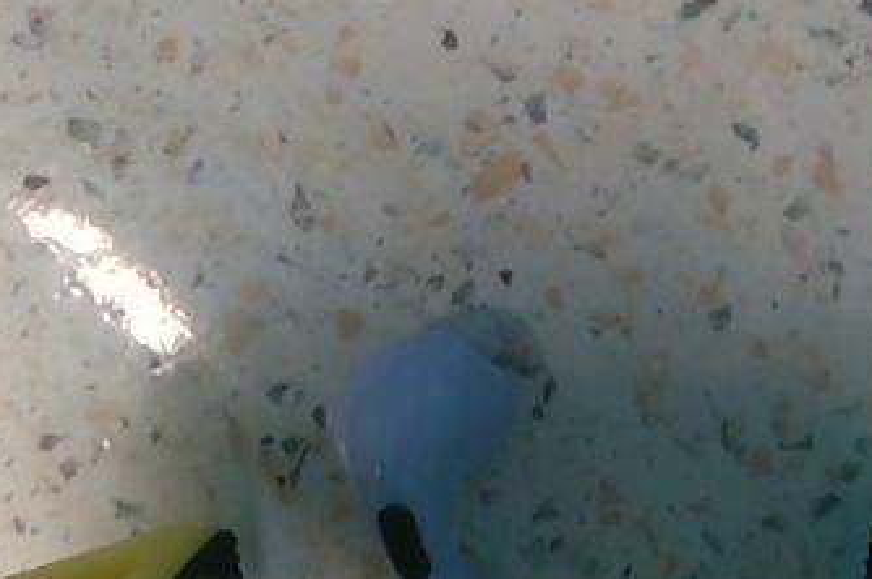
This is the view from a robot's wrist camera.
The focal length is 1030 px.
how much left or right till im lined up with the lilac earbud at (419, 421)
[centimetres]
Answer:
My estimate is 1.2 centimetres to the left.
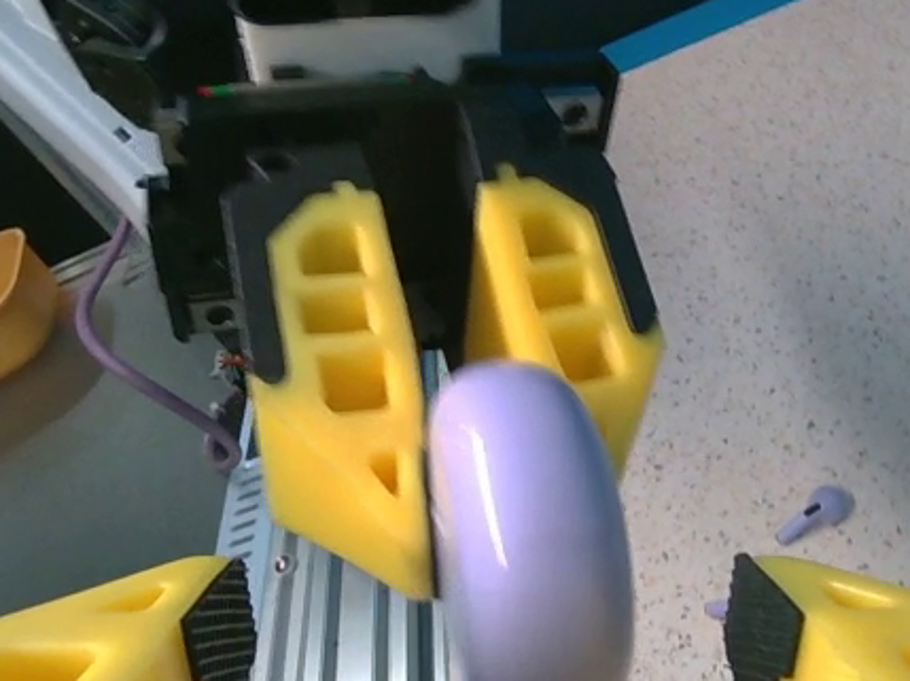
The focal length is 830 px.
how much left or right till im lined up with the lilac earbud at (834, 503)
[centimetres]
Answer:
My estimate is 15.1 centimetres to the right.
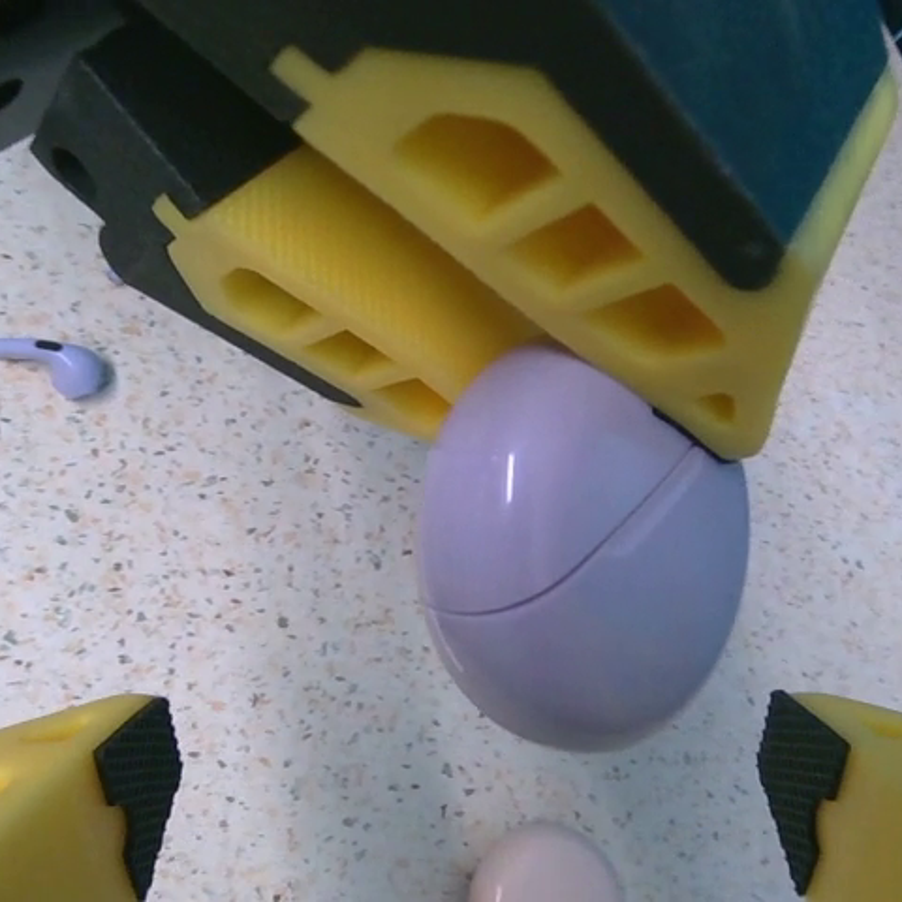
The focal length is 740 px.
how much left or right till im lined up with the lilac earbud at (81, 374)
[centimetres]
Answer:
My estimate is 11.7 centimetres to the left.
